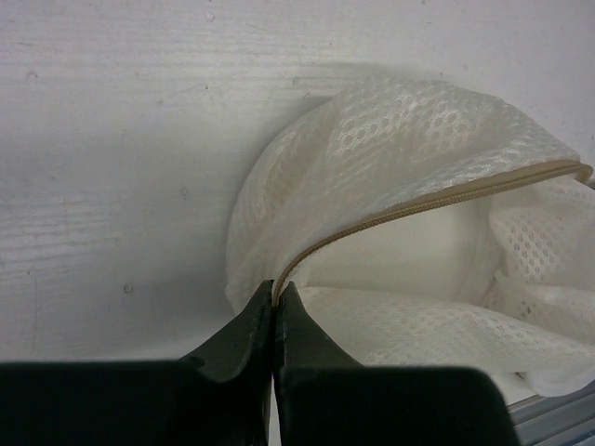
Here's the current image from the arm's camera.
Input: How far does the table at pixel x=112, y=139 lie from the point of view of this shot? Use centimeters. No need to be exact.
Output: 14
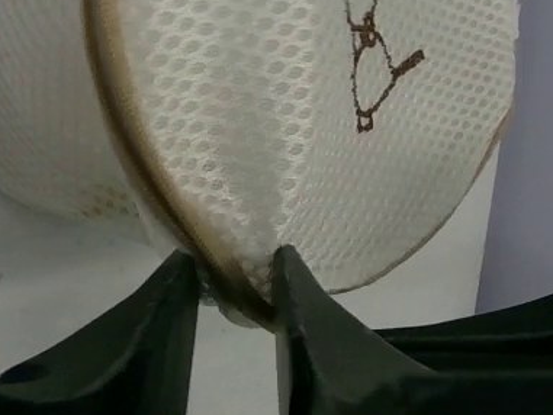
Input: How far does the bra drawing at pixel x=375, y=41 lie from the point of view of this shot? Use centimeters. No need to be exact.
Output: 15
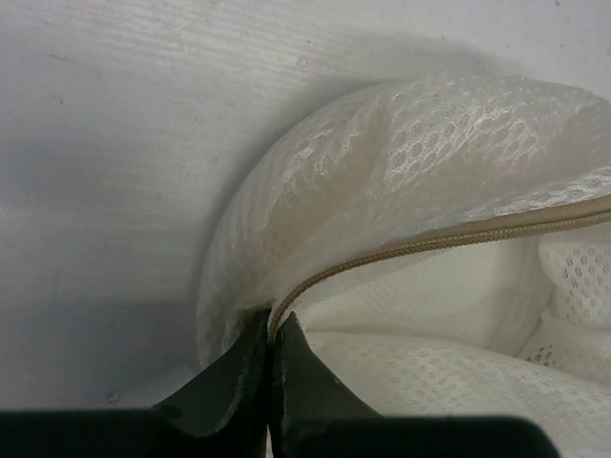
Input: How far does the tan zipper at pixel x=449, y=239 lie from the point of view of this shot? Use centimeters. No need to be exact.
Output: 15
